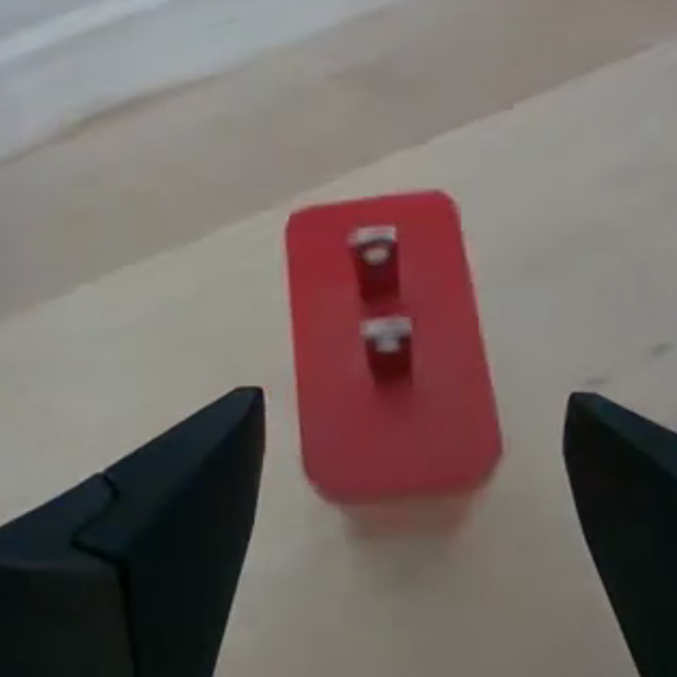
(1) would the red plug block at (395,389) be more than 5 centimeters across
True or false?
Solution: False
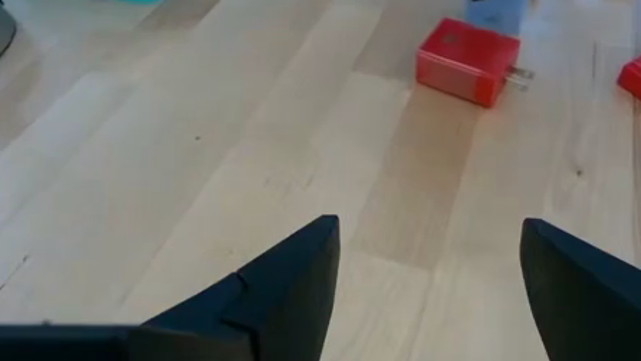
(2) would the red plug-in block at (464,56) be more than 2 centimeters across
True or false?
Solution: True
